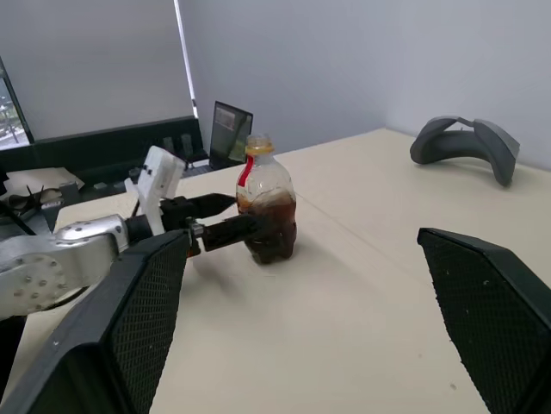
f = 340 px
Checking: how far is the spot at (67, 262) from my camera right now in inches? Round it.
11 inches
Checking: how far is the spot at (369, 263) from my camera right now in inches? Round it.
16 inches
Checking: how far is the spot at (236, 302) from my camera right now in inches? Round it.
15 inches
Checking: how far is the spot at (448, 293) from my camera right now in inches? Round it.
3 inches
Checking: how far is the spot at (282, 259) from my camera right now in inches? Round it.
17 inches
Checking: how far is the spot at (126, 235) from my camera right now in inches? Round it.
13 inches
